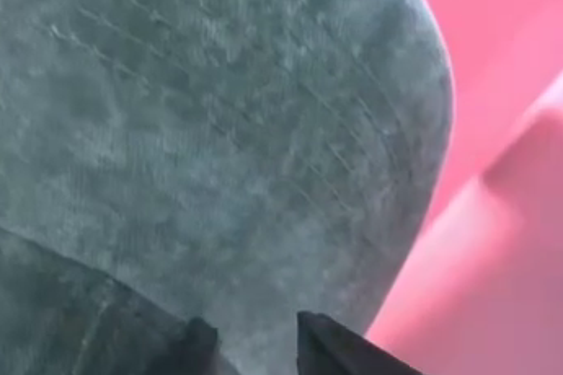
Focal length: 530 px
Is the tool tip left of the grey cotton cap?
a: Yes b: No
b
